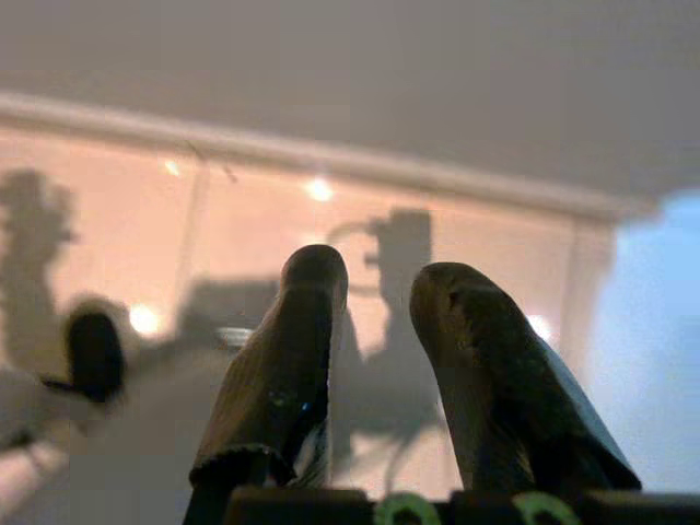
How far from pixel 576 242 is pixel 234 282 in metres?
0.53

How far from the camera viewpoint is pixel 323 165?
622 millimetres

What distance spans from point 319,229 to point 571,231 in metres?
0.39

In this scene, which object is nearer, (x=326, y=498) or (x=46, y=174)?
(x=326, y=498)

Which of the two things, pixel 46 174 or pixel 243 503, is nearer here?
pixel 243 503

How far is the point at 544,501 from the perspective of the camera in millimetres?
72

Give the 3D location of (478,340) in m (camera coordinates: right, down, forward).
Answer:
(0.020, 0.014, 0.070)

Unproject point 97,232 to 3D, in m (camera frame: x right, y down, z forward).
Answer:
(-0.372, -0.034, 0.649)

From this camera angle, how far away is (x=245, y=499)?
0.233 ft

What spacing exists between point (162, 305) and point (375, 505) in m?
0.64

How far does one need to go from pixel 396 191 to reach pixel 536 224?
224mm

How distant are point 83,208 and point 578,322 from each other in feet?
2.51

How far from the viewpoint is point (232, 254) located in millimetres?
657

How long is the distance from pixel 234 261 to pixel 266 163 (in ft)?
0.50

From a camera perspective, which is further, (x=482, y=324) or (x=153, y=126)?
(x=153, y=126)

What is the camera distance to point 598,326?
0.68m

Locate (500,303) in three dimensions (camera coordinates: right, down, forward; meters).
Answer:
(0.026, 0.008, 0.076)

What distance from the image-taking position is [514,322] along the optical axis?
7.3 cm

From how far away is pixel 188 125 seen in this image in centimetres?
57.1

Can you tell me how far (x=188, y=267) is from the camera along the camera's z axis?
2.141 ft

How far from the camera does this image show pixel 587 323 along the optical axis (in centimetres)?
67.6
